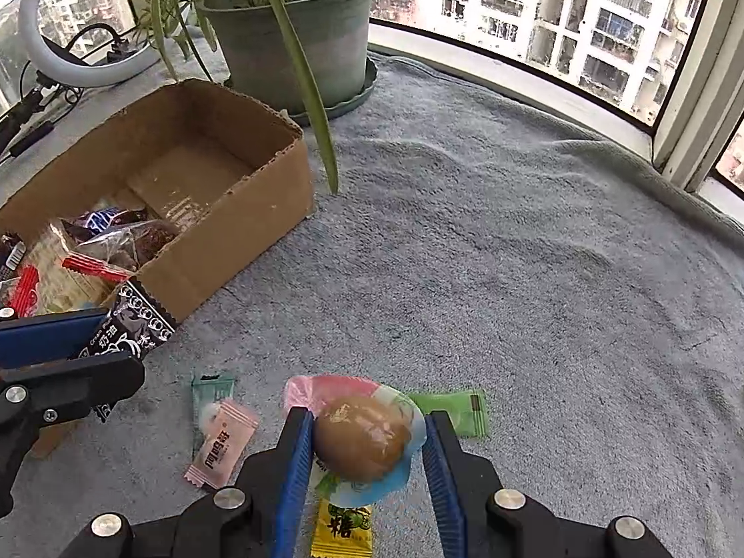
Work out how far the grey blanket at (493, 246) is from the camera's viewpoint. Approx. 252 mm
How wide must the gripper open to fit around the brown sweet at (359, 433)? Approx. 26 mm
